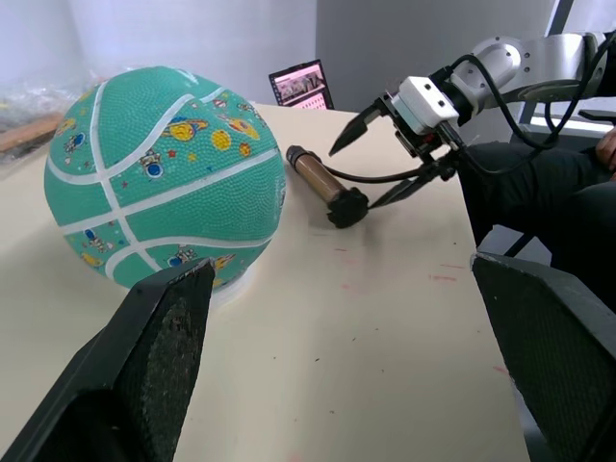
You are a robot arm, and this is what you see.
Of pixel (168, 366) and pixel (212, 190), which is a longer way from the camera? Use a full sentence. Between pixel (168, 366) and pixel (212, 190), the one lying at greater depth is pixel (212, 190).
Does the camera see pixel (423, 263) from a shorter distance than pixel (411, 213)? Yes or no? yes
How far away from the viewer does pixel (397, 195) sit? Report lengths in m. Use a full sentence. Relative to the camera, pixel (397, 195) sits at a depth of 0.383 m.
